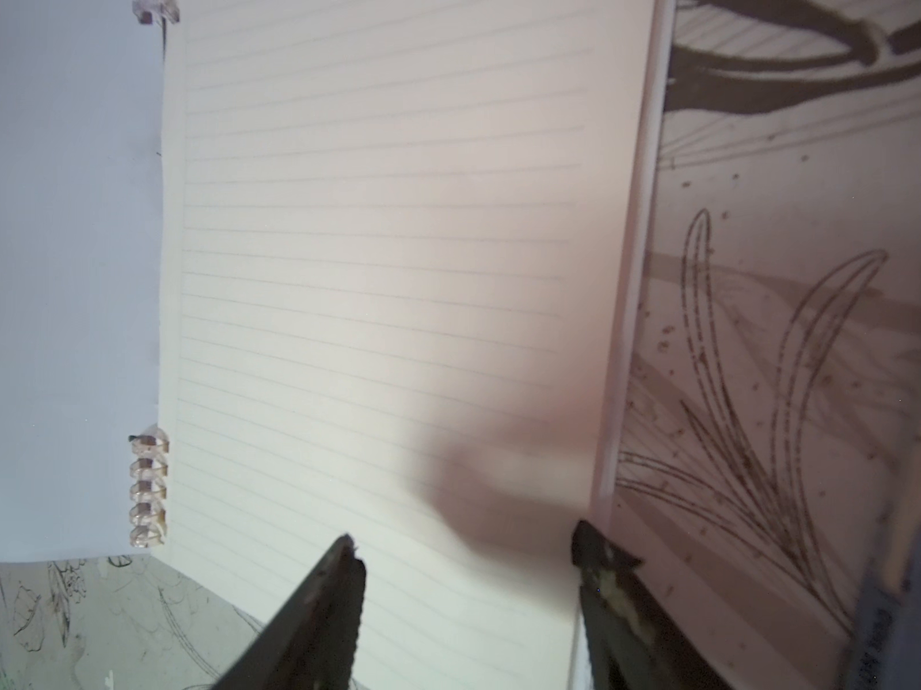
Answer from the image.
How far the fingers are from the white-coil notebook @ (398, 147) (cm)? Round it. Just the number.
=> 10
